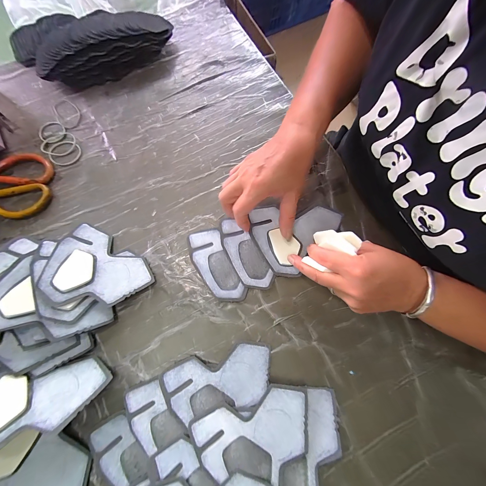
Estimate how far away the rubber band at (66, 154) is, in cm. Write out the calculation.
Endpoints: (45, 153), (82, 153)
Physical span ≈ 5.9 cm
Apparent span = 82 − 45 = 37 px
Focal length ≈ 210 px
Depth = focal length × physical span ÷ apparent span = 210 × 5.9 ÷ 37 = 33.5 cm
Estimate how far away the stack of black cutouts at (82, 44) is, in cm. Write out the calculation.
Endpoints: (12, 49), (172, 33)
Physical span ≈ 28.6 cm
Apparent span = √((172 − 12)² + (49 − 33)²) = 161 px
Depth = focal length × physical span ÷ apparent span = 210 × 28.6 ÷ 161 = 37.3 cm
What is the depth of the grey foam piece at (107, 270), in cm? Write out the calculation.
Endpoints: (38, 279), (154, 279)
Physical span ≈ 15.1 cm
Apparent span = 154 − 38 = 116 px
Depth = focal length × physical span ÷ apparent span = 210 × 15.1 ÷ 116 = 27.3 cm
